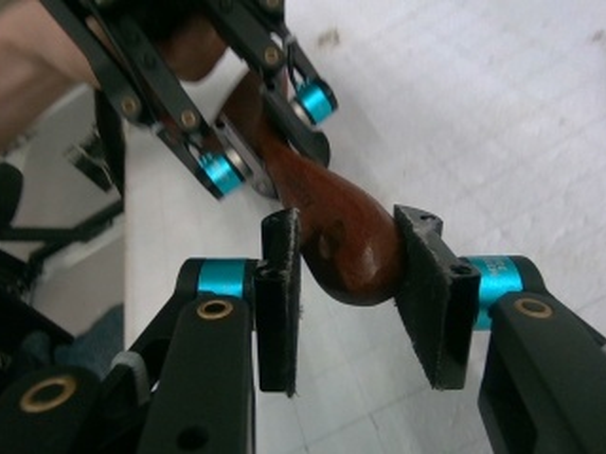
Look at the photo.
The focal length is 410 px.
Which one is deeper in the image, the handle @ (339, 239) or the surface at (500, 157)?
surface at (500, 157)

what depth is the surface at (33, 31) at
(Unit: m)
0.235

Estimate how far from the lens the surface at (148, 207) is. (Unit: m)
0.258

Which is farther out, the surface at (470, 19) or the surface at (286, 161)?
surface at (470, 19)

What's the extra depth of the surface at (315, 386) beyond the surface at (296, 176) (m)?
0.024

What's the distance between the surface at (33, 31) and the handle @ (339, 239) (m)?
0.245

